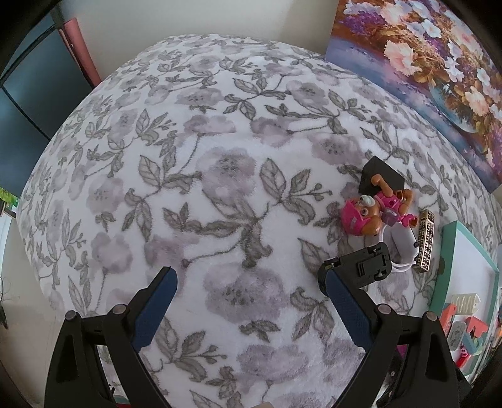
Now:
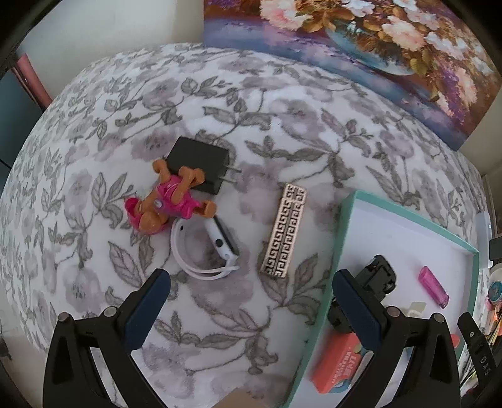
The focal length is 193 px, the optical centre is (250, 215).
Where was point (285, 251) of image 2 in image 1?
[429, 254]
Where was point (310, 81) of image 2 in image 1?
[416, 125]
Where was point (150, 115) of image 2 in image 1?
[314, 117]
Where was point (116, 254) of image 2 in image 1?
[310, 252]
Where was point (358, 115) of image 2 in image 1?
[444, 162]
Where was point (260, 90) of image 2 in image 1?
[394, 126]
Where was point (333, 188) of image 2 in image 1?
[439, 215]
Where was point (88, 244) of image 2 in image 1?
[262, 238]
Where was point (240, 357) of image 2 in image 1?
hidden
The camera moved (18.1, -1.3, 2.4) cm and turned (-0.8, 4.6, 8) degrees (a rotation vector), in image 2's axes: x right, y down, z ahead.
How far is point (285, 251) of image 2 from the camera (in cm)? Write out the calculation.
Same point in image 1: (429, 254)
Lens distortion: too large to triangulate
Depth ~ 14.8 cm
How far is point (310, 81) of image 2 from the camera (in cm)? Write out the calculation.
Same point in image 1: (416, 125)
Lens distortion: too large to triangulate
Depth ~ 23.4 cm
